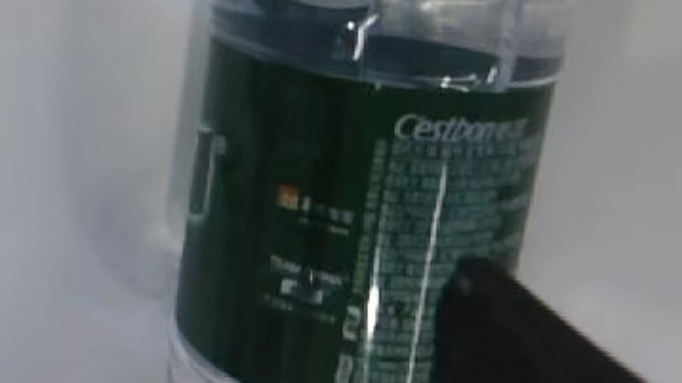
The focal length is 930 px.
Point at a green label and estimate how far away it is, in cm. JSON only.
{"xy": [343, 193], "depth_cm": 13.7}
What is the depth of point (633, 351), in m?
0.220
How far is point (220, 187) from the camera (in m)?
0.148
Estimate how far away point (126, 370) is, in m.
0.205
